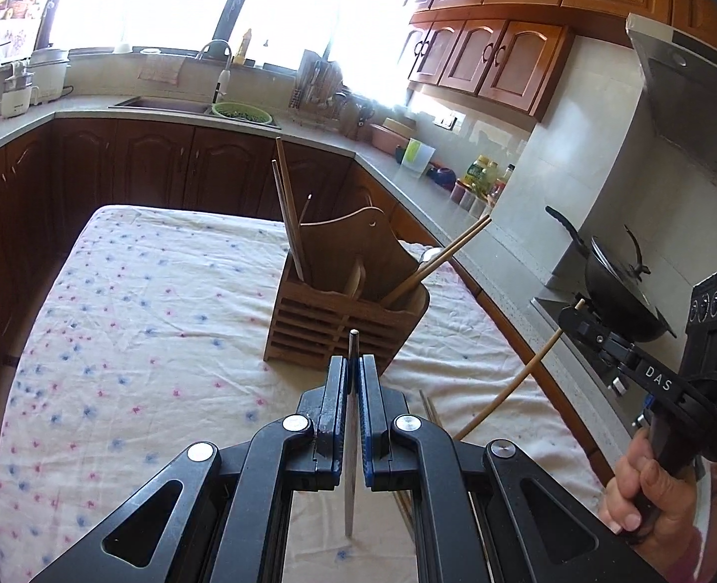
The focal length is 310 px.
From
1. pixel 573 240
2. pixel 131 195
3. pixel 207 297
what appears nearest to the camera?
pixel 207 297

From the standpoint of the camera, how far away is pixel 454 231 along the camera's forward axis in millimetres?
846

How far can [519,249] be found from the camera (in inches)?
36.06

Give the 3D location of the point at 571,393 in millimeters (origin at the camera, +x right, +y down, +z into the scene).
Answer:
(392, 188, 446)

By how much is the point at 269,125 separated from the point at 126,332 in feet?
4.006

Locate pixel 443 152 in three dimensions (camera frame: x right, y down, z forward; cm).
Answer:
(48.4, -78.1, 157.6)

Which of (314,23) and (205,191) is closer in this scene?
(205,191)

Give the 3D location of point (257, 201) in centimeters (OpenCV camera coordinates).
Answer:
(-45.2, -40.1, 129.3)

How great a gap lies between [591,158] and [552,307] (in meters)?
0.483

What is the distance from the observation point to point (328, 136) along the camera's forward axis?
1402mm

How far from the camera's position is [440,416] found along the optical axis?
36.4 cm

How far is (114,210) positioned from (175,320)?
298 millimetres

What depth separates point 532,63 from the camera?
2.451 ft

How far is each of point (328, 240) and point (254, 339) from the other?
148mm

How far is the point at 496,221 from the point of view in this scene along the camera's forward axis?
1007 millimetres

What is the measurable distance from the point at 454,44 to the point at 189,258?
1.490 m

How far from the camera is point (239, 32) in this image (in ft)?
3.954

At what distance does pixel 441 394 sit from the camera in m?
0.396

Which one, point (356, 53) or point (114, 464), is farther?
point (356, 53)

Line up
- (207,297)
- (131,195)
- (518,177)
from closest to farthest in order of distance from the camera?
(207,297) < (518,177) < (131,195)

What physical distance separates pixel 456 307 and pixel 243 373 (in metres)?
0.441

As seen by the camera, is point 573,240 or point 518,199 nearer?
point 573,240

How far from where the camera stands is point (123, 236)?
0.385 meters
